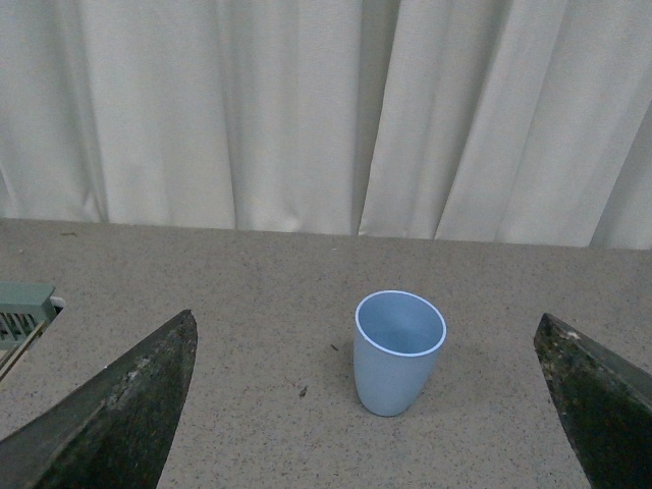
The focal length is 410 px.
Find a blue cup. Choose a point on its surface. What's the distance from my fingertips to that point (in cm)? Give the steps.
Where the fingertips would meet: at (366, 324), depth ≈ 10.2 cm
Blue cup: at (401, 328), depth ≈ 40.0 cm
Ahead = object depth - fingertip depth = 40.0 - 10.2 = 29.8 cm
Right of the fingertips ≈ 6.5 cm
Down from the fingertips ≈ 5.8 cm
Straight-line distance = sqrt(ahead^2 + right^2 + down^2) = sqrt(29.8^2 + 6.5^2 + 5.8^2) = 31.0 cm
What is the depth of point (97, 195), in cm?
64.7
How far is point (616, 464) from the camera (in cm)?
7.5
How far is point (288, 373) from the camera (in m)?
0.426
